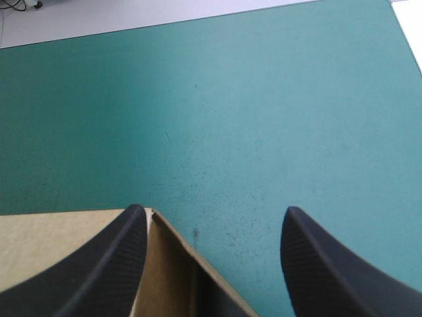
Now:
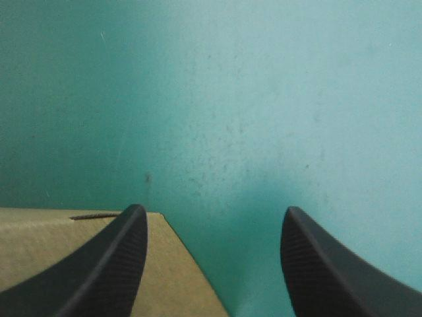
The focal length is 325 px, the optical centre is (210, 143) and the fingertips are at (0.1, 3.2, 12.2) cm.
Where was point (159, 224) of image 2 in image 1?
[207, 263]
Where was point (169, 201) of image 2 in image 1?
[211, 250]
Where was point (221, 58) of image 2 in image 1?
[247, 150]
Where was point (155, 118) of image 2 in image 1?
[201, 189]
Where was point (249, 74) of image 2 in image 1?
[267, 161]
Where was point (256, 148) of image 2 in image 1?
[274, 211]
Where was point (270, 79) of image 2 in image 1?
[282, 165]
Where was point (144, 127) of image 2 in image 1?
[193, 196]
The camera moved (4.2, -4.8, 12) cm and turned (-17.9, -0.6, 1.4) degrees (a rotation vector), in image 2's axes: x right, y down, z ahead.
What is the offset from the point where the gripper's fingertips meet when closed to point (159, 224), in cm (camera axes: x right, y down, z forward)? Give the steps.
Same point in image 1: (207, 263)
Lens distortion: small
With the camera's turn undone = (207, 263) rotated by (17.9, 0.6, -1.4) degrees = (212, 156)
Parallax in y = 156 − 224 = -68 px
Pixels from centre = 156 − 143 = 13 px
Depth = (focal length × move down − pixels from centre × move ahead) / parallax = (325 × (-4.8) − 13 × 12) / (-68) = (-1560 − 156) / (-68) = -1716 / (-68) = 25.2 cm
Right of the camera = (x − centre x) × depth / focal length = (159 − 210) × 25.2 / 325 = -4.0 cm
Down from the camera = (y − centre y) × depth / focal length = (224 − 143) × 25.2 / 325 = 6.3 cm
From the fingertips = (right, down, depth) − fingertips = (-4.0, 6.3, 25.2) − (0.1, 3.2, 12.2) = (-4.1, 3.1, 13.0) cm
Between the fingers? no
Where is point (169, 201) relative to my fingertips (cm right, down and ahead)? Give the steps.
Same point in image 1: (211, 250)
Lens distortion: small
With the camera's turn undone = (211, 250) rotated by (17.9, 0.6, -1.4) degrees = (216, 145)
Parallax in y = 145 − 201 = -56 px
Pixels from centre = 145 − 143 = 2 px
Depth = (focal length × move down − pixels from centre × move ahead) / parallax = (325 × (-4.8) − 2 × 12) / (-56) = (-1560 − 24) / (-56) = -1584 / (-56) = 28.3 cm
Right of the camera = (x − centre x) × depth / focal length = (169 − 210) × 28.3 / 325 = -3.6 cm
Down from the camera = (y − centre y) × depth / focal length = (201 − 143) × 28.3 / 325 = 5.1 cm
From the fingertips = (right, down, depth) − fingertips = (-3.6, 5.1, 28.3) − (0.1, 3.2, 12.2) = (-3.7, 1.9, 16.1) cm
Between the fingers? no
